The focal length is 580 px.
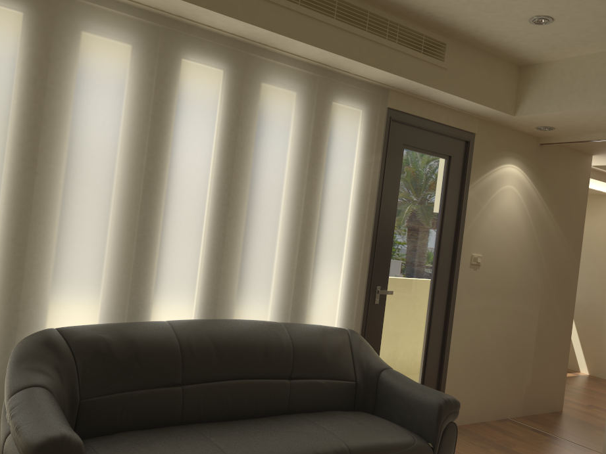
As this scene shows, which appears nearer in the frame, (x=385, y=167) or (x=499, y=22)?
(x=499, y=22)

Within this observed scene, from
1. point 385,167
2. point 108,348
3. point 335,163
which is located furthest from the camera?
point 385,167

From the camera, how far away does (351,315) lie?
13.7 ft

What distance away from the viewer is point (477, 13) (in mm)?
3722

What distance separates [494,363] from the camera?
17.0 feet

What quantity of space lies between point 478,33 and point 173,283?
267 centimetres

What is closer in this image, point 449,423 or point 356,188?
point 449,423

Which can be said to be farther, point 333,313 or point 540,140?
point 540,140

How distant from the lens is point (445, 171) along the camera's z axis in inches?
186

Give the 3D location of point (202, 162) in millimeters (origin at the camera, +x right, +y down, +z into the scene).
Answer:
(-595, -381, 3456)

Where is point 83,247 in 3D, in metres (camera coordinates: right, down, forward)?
(-1.16, 0.11, 3.10)

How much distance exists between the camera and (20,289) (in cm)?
294

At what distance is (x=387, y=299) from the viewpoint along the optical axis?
14.7 feet

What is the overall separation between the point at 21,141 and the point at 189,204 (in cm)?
94

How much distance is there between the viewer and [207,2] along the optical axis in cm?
311

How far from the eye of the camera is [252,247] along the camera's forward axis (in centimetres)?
368

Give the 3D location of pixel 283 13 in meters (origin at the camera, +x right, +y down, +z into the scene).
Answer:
(-0.11, -1.24, 3.38)

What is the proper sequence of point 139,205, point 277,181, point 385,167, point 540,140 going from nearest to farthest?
point 139,205
point 277,181
point 385,167
point 540,140

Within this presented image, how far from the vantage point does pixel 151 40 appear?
3.24 metres

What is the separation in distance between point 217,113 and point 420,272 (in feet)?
6.99

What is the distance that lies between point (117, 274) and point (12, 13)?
4.61 ft

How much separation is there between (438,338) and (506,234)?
3.84 feet

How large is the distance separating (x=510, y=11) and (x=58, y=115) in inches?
107
